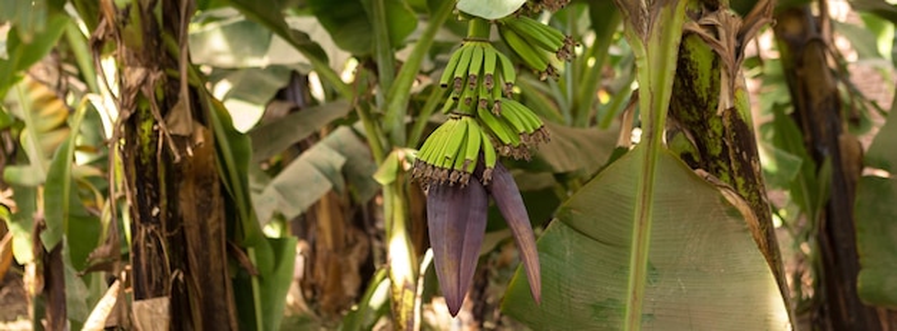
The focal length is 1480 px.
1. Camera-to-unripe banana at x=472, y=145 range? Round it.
about 8ft
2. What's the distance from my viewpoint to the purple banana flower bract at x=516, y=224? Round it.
about 8ft
